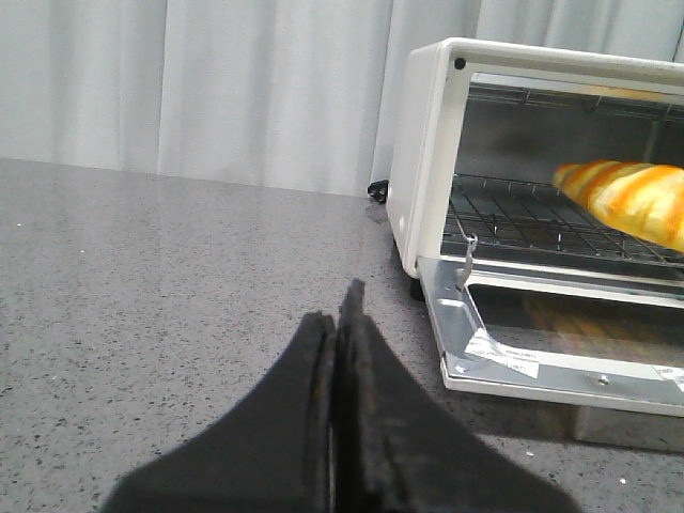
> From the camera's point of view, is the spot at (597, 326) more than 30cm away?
Yes.
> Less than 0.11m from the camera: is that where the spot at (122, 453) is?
No.
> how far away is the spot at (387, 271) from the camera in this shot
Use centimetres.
That's 50cm.
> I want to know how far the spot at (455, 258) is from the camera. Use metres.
About 0.42m from the camera.
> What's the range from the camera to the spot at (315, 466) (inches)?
The camera is 3in from the spot at (315, 466).
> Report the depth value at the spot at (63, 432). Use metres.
The spot at (63, 432) sits about 0.24m away.
